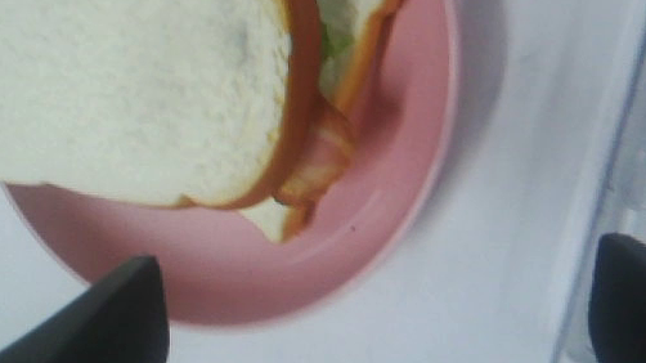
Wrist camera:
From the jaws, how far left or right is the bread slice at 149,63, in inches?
2.7 to the left
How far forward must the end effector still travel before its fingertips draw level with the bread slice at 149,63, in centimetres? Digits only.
10.4
